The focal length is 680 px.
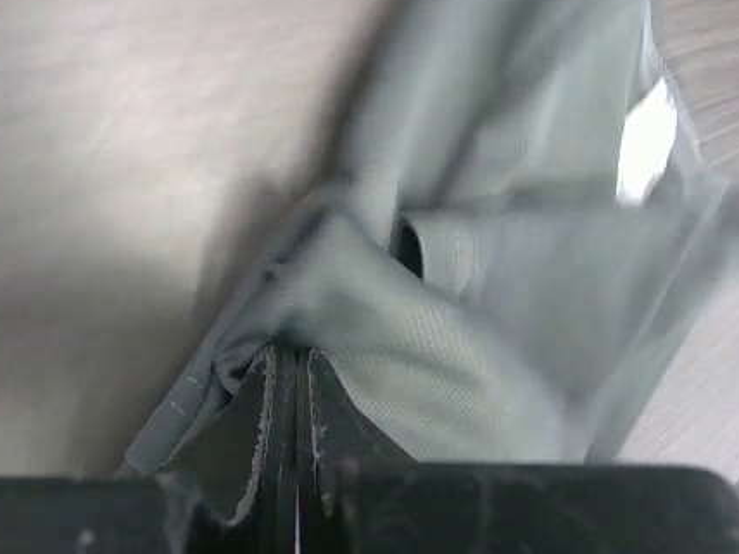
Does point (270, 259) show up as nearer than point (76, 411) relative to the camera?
No

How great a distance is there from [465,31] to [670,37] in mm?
108

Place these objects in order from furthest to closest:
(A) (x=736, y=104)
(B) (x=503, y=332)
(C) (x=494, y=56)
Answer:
(A) (x=736, y=104) > (B) (x=503, y=332) > (C) (x=494, y=56)

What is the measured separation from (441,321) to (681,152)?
15.0 centimetres

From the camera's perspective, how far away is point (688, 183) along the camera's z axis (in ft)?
0.943

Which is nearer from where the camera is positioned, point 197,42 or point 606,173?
point 197,42

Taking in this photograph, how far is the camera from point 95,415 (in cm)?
12.9

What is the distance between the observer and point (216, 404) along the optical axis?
14.5cm

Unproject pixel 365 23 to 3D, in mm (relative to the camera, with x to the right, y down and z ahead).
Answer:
(-1, -54, 146)

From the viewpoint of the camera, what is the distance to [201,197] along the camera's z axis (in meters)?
0.131

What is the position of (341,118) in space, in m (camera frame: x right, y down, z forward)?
(-0.006, -0.035, 0.149)

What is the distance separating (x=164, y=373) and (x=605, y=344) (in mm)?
199

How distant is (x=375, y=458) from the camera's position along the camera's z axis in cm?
8.6

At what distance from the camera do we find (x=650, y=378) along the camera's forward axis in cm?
32.7

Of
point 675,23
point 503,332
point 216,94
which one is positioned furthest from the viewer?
point 675,23

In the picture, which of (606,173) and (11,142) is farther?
(606,173)

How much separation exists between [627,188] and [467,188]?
0.298 feet

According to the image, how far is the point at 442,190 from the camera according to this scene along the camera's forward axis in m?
0.185

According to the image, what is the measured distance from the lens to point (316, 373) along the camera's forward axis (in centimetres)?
12.5

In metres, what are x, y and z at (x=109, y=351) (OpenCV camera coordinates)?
(-0.050, 0.014, 0.127)

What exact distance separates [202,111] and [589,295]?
18.0cm

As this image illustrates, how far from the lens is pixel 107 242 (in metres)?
0.120

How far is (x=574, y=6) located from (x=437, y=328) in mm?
97
